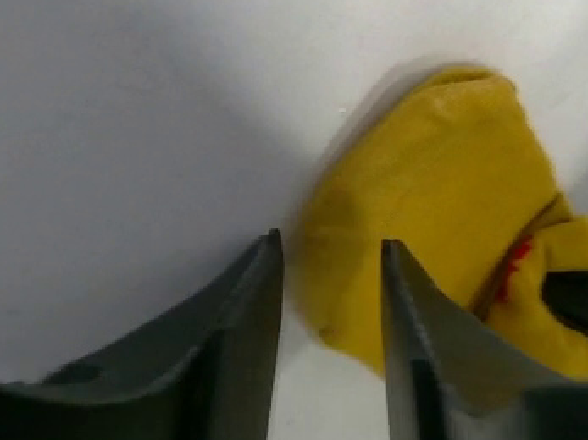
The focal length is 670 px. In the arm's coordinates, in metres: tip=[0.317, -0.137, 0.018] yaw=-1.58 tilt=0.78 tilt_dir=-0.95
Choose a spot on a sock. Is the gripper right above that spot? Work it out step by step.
Sock: pixel (444, 187)
Going straight down, the gripper lands at: (313, 238)
Gap right in the image ≈ 0.039 m
Gap up in the image ≈ 0.002 m
Image right, in the arm's axes = (cos(yaw), sin(yaw)) = (cos(-1.58), sin(-1.58)) = (-0.009, -1.000)
Image up, in the arm's axes = (-sin(yaw), cos(yaw)) = (1.000, -0.009)
Move = gap right × image right + gap up × image up = 0.039 × (-0.009, -1.000) + 0.002 × (1.000, -0.009) = (0.002, -0.039) m
New position = tip + move = (0.317, -0.137) + (0.002, -0.039) = (0.319, -0.176) m
Distance to move = √(0.002² + (-0.039)²) = 0.039 m
Lined up (within 0.02 m)? 0.039 ≥ 0.02, so no
